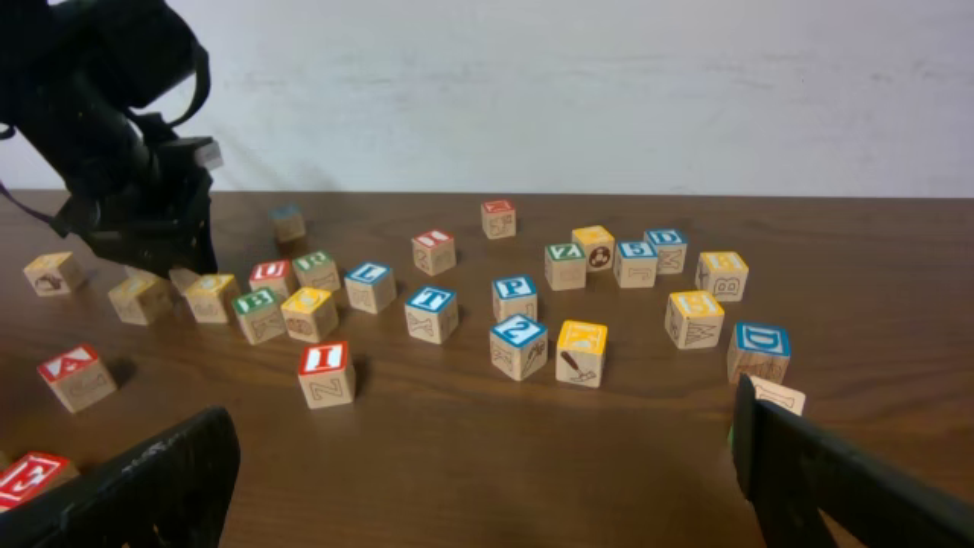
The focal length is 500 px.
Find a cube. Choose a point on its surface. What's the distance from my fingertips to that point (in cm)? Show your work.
Where the fingertips would meet: pixel (481, 453), depth ≈ 9.5 cm
Cube: pixel (519, 335), depth ≈ 33.6 cm
Ahead = object depth − fingertip depth = 33.6 − 9.5 = 24.1 cm
Right of the fingertips ≈ 2.6 cm
Down from the fingertips ≈ 0.8 cm
Total distance = √(ahead² + right² + down²) = √(24.1² + 2.6² + 0.8²) = 24.3 cm
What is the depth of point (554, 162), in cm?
59.7
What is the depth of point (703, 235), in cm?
50.6
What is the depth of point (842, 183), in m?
0.559
